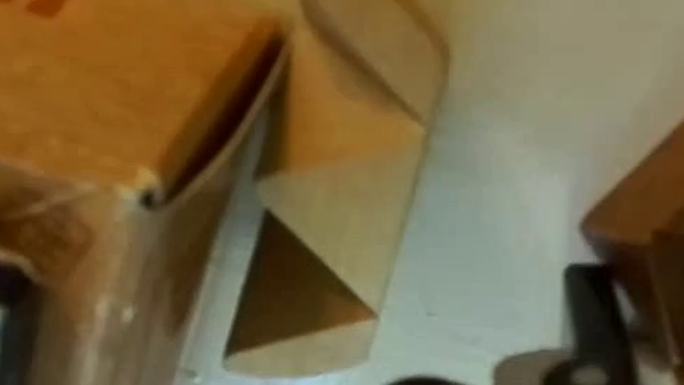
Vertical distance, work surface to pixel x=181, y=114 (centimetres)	4
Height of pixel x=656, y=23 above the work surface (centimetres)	0
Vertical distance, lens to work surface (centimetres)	14
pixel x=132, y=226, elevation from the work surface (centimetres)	5
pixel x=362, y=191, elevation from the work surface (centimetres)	2
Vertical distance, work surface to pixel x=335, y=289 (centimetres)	2
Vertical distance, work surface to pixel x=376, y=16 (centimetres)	2
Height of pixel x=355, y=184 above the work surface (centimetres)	2
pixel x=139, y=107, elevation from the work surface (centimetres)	4
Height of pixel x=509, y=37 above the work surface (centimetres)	0
